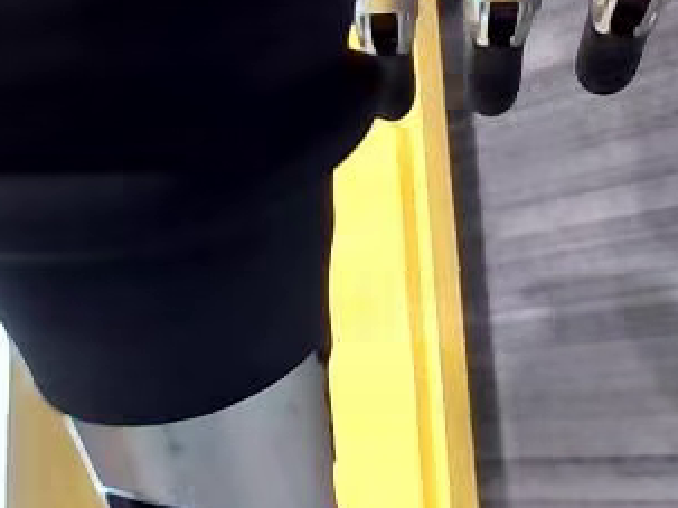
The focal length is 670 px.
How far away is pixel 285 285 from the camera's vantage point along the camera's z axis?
5.5 centimetres

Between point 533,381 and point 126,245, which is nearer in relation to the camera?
point 126,245

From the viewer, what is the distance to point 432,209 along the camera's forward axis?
49.4cm

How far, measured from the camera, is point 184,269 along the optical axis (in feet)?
0.17

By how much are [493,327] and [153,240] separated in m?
0.63

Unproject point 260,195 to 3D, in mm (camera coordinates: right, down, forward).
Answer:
(-6, -4, 52)

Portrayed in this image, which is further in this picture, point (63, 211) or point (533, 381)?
point (533, 381)

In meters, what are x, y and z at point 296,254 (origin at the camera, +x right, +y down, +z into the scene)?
(-0.003, 0.000, 0.056)

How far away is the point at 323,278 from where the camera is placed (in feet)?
0.20

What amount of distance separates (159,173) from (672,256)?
60.5cm

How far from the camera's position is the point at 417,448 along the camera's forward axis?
0.45m

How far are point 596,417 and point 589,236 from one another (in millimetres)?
166

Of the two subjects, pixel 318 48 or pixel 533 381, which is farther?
pixel 533 381

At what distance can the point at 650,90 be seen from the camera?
59.2 cm

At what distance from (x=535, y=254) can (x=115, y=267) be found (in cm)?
62.5

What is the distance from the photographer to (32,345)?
0.187ft

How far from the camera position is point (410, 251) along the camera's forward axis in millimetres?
482

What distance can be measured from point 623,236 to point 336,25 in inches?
23.58

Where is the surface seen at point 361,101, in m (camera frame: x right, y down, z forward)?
(0.002, -0.014, 0.062)

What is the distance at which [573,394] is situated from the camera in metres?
0.60
